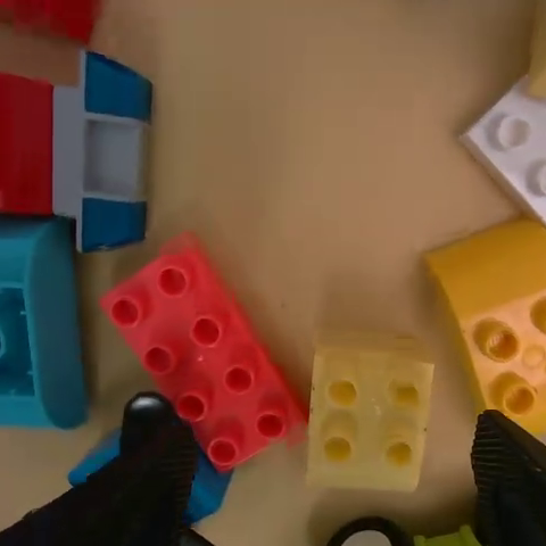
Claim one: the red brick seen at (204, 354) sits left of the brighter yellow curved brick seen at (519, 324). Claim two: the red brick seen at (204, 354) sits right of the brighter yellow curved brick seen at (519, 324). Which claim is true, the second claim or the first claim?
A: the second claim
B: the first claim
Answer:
B
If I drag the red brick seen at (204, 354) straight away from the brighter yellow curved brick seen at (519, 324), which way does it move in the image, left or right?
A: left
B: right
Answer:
A
